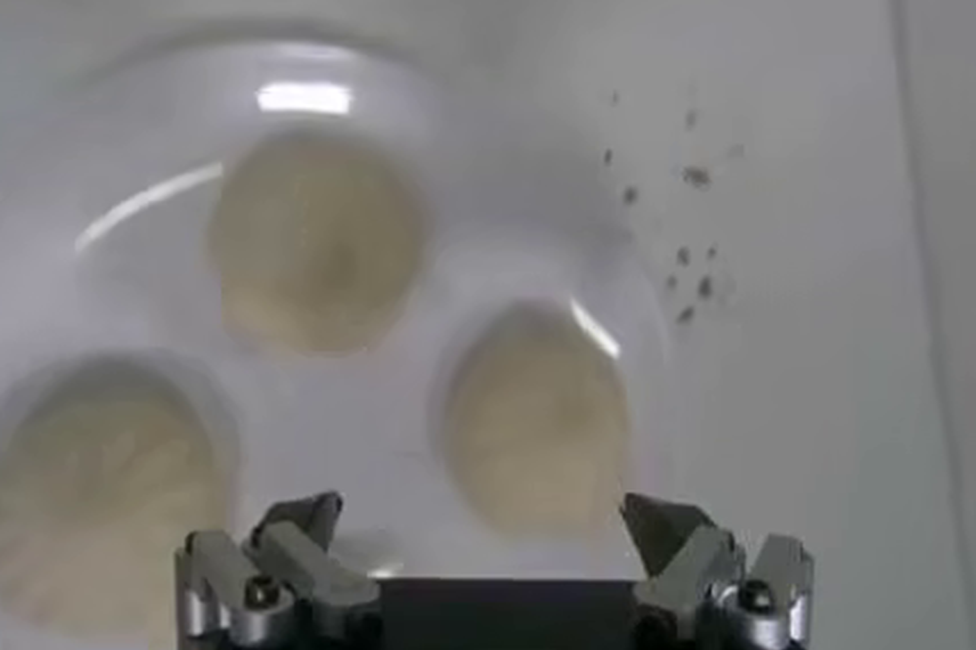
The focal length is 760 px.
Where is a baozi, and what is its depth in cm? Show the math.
Location: (534, 420)
Endpoints: (534, 306), (534, 534)
Size in pixels = 534 - 306 = 228 px
True size ≈ 10.0 cm
Distance from the camera = focal length * true size / size in pixels = 760 * 10.0 / 228 = 33.3 cm
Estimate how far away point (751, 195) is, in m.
0.39
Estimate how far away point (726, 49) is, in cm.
39.6
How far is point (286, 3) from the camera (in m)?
0.32
